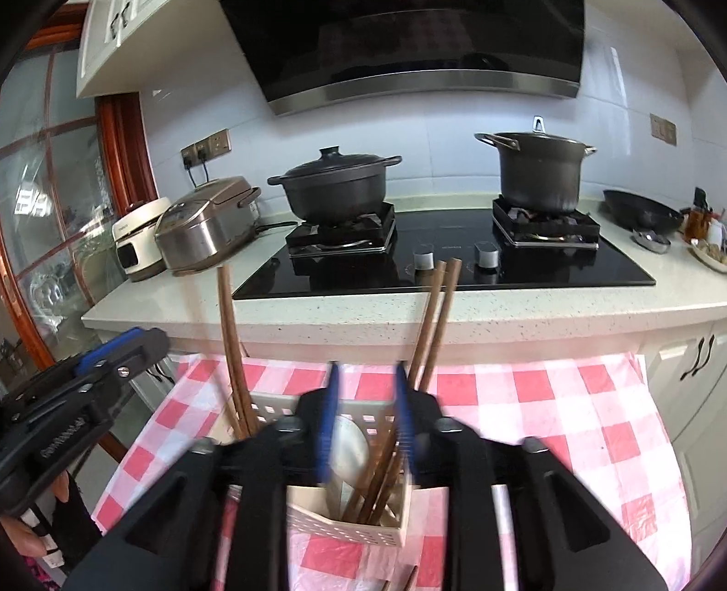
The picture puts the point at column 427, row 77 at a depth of 56.4 centimeters.
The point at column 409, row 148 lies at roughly 76.6 centimeters from the camera.
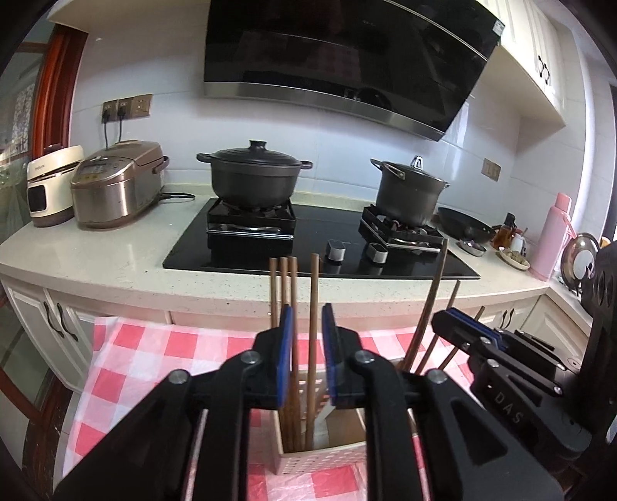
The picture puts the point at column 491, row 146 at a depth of 90.9 centimeters.
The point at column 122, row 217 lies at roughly 48.6 centimeters from the camera.
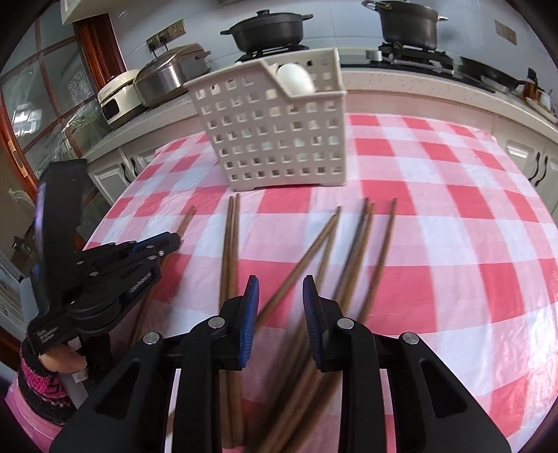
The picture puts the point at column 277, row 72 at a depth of 19.2 centimeters.
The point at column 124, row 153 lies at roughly 57.8 centimeters from the camera.
